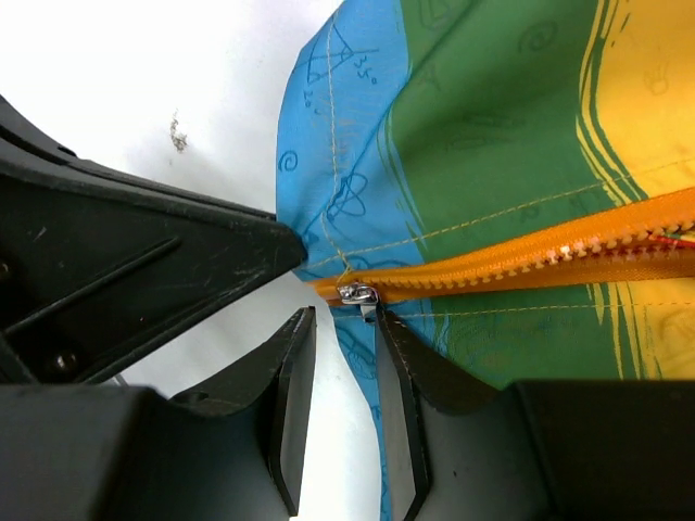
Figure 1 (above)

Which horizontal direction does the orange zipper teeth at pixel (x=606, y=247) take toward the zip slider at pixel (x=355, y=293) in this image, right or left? left
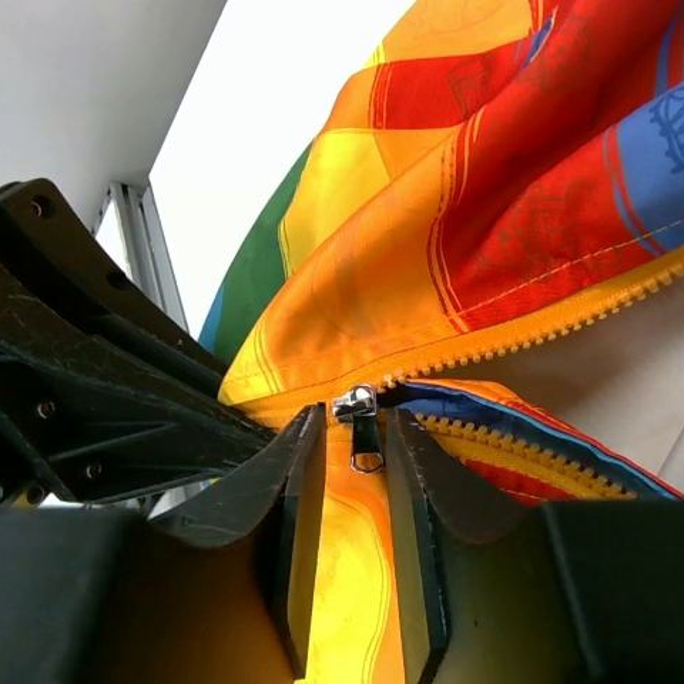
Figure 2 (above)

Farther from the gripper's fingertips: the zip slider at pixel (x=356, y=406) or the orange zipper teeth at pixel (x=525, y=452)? orange zipper teeth
